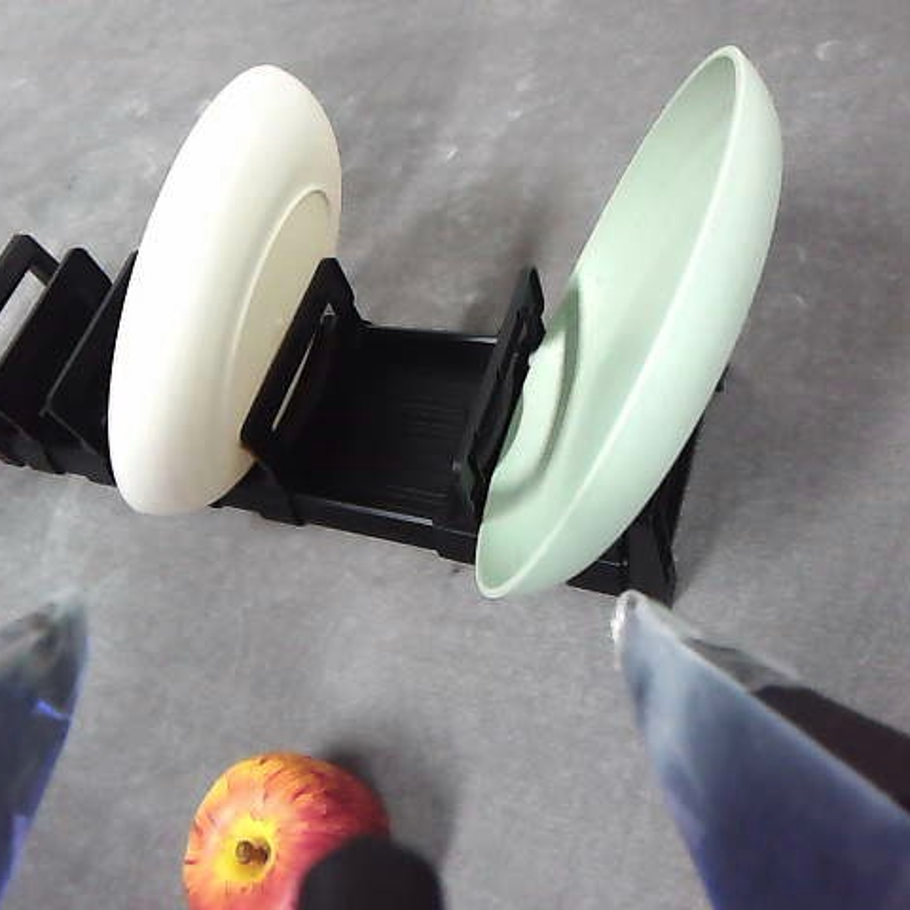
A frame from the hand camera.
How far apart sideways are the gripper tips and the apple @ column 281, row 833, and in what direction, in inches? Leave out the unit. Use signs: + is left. 1.0
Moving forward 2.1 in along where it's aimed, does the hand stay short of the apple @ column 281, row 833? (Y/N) Y
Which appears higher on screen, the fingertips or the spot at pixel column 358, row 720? the fingertips
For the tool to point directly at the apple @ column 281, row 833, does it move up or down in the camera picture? down
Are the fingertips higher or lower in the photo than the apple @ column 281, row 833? higher
